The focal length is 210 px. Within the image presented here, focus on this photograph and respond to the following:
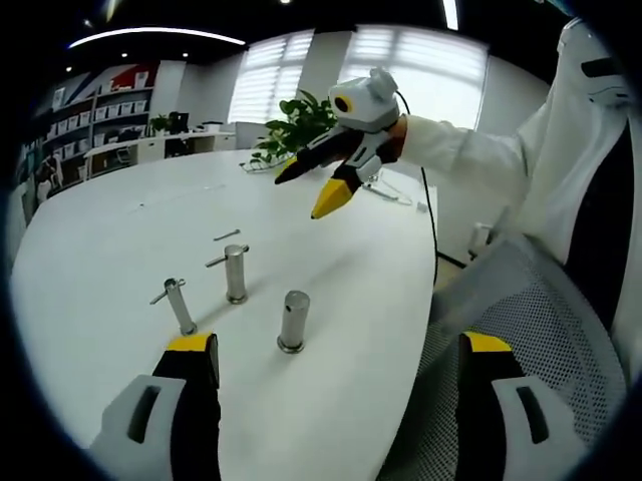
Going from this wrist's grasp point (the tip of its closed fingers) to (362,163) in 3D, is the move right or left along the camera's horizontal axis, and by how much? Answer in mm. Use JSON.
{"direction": "right", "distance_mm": 26}

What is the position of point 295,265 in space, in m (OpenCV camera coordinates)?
(-0.056, 0.030, 0.301)

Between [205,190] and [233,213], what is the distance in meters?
0.17

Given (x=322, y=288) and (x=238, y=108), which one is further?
(x=238, y=108)

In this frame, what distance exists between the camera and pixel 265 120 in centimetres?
291.6

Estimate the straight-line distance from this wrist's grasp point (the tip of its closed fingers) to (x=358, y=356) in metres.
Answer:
0.10

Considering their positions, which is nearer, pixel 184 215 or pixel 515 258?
pixel 515 258

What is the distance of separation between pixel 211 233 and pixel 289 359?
251 millimetres

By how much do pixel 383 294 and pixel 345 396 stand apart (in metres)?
0.16

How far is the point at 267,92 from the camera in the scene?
2.72m

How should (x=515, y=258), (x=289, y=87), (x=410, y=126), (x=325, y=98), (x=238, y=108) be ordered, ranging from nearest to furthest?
(x=515, y=258)
(x=410, y=126)
(x=325, y=98)
(x=289, y=87)
(x=238, y=108)

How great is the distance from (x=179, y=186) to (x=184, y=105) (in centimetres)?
531.0

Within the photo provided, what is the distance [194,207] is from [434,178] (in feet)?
7.43

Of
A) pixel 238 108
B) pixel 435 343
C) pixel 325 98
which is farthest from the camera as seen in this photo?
pixel 238 108

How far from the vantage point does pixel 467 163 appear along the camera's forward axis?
241 mm

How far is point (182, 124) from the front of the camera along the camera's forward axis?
7.819 ft

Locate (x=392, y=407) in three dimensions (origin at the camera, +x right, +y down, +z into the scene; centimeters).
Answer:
(5.3, 14.8, 14.5)

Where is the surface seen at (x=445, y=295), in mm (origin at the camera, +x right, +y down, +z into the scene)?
(176, 80, 295)

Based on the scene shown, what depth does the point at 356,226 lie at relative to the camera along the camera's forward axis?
47.4 cm

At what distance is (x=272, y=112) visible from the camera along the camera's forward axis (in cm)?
280.7

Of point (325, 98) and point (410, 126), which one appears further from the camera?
point (325, 98)

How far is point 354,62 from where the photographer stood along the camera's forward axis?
1.95 m

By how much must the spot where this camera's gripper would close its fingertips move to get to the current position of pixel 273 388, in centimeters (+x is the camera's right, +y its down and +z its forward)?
(-5.5, 6.3, 2.7)

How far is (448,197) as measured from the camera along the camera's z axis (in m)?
2.03

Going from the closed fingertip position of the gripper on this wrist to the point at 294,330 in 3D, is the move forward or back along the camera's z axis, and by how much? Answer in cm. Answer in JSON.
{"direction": "forward", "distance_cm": 5.1}

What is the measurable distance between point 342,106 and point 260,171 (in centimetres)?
59.9

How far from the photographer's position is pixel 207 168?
0.66 m
